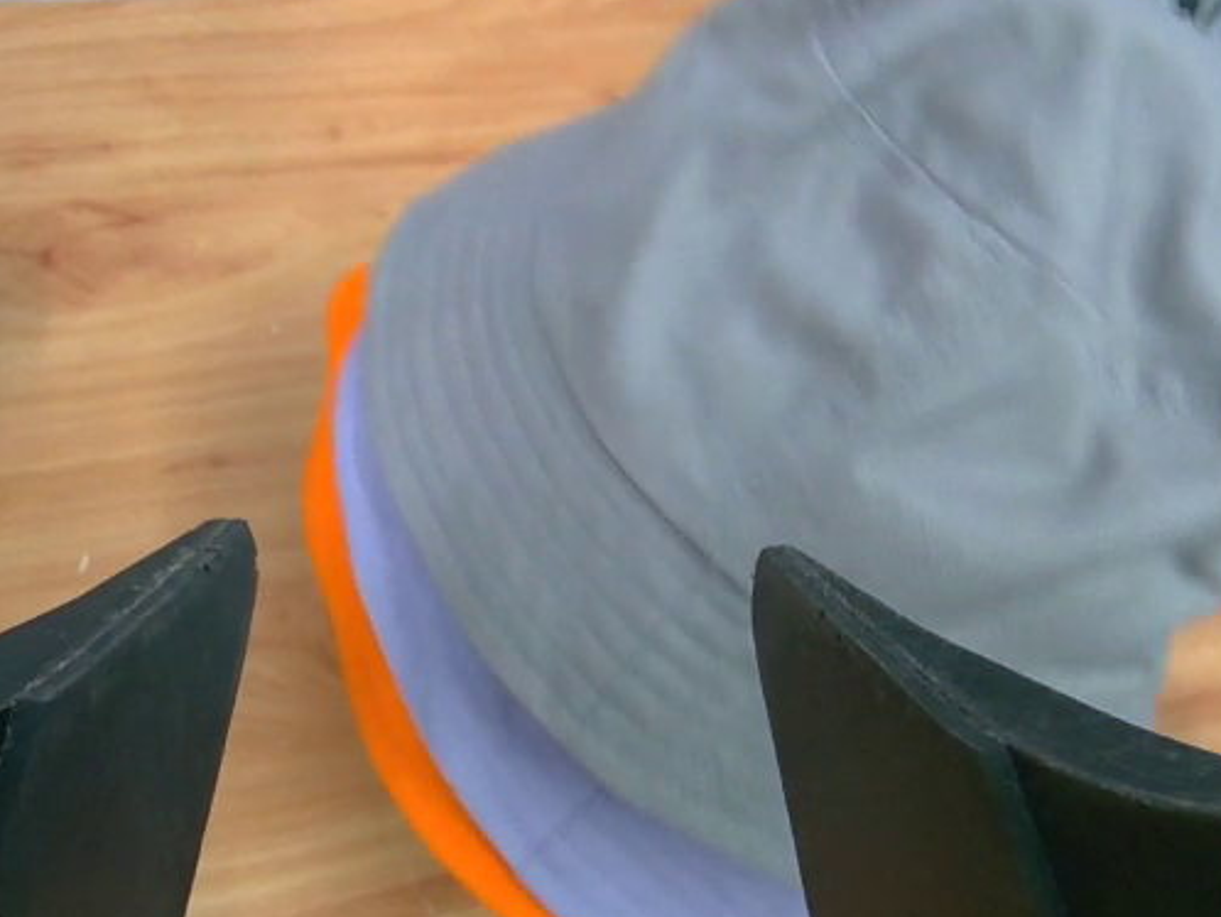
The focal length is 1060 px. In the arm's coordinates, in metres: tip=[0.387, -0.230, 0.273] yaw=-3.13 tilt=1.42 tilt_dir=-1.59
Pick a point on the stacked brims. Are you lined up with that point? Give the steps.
Stacked brims: pixel (530, 761)
Going straight down, the gripper lands at: (396, 777)
Offset right in the picture ≈ 0.027 m
Offset up in the picture ≈ -0.001 m
Picture right, in the arm's axes = (cos(yaw), sin(yaw)) = (cos(-3.13), sin(-3.13)) = (-1.000, -0.012)
Picture up, in the arm's axes = (-sin(yaw), cos(yaw)) = (0.012, -1.000)
Move = offset right × picture right + offset up × picture up = 0.027 × (-1.000, -0.012) + (-0.001) × (0.012, -1.000) = (-0.027, 0.001) m
New position = tip + move = (0.387, -0.230) + (-0.027, 0.001) = (0.360, -0.229) m
Length of the move = √((-0.027)² + 0.001²) = 0.027 m
Lined up (within 0.02 m)? 0.027 ≥ 0.02, so no
